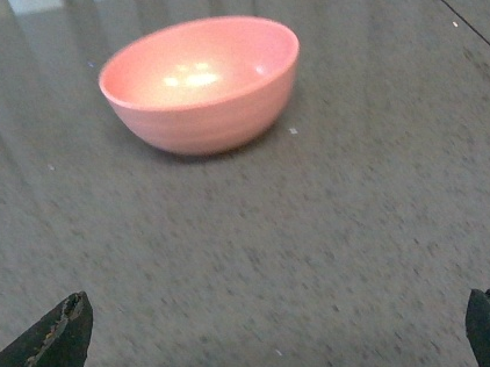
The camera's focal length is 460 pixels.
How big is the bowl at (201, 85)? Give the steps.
Physical size ≈ 11.5 cm
Opposite edges: (110, 105), (295, 68)
Apparent size = √((295 − 110)² + (105 − 68)²) = 189 px
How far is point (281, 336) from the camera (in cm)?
20.4
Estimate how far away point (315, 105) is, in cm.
34.7
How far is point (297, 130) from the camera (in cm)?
32.5
